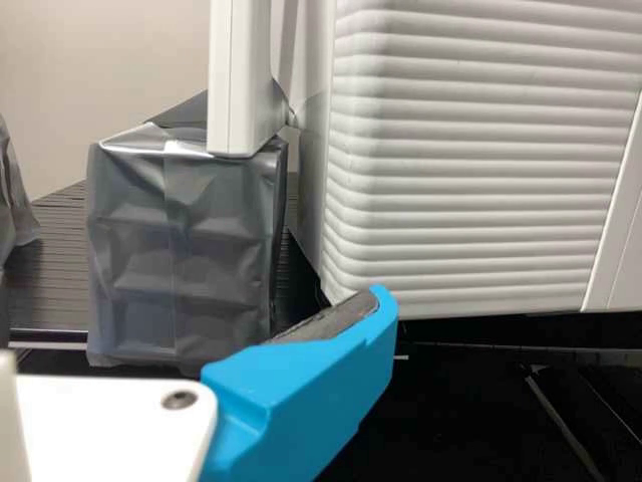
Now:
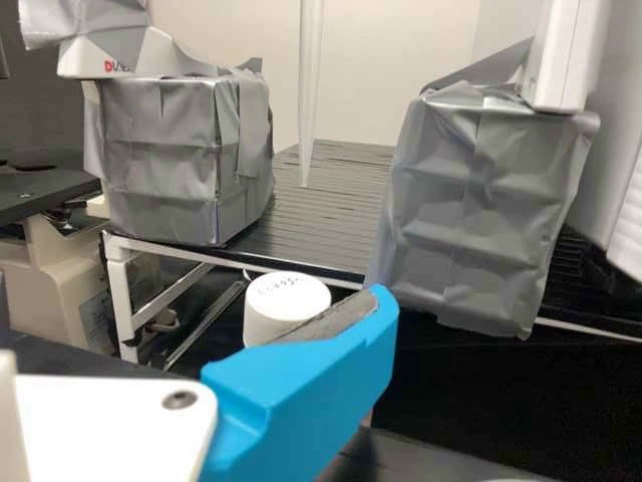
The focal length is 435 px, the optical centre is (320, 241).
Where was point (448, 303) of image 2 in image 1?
[183, 355]
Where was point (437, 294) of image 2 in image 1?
[169, 348]
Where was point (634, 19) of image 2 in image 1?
[316, 60]
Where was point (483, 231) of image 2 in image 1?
[197, 277]
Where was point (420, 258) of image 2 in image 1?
[142, 313]
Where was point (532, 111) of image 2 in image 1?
[212, 155]
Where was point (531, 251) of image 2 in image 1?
[246, 292]
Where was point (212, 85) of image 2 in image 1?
out of view
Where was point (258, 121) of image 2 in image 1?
out of view
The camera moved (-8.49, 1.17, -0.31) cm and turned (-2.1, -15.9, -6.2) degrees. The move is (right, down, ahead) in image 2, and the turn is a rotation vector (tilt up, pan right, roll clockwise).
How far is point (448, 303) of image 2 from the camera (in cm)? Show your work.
Match in image 1: (183, 355)
Lens distortion: small
Without the rotation = (183, 355) rotated by (2.1, 15.9, 6.2) degrees = (299, 325)
Parallax in x = 299 - 448 = -149 px
Pixels from centre = 299 - 320 = -21 px
Depth = (focal length * move right - pixels from centre * move ahead) / parallax = (435 * (-8.49) - (-21) * (-0.31)) / (-149) = (-3693.15 - 6.51) / (-149) = -3699.66 / (-149) = 24.8 cm
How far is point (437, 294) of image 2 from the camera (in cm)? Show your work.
Match in image 1: (169, 348)
Lens distortion: small
Without the rotation = (169, 348) rotated by (2.1, 15.9, 6.2) degrees = (287, 316)
Parallax in x = 287 - 437 = -150 px
Pixels from centre = 287 - 320 = -33 px
Depth = (focal length * move right - pixels from centre * move ahead) / parallax = (435 * (-8.49) - (-33) * (-0.31)) / (-150) = (-3693.15 - 10.23) / (-150) = -3703.38 / (-150) = 24.7 cm
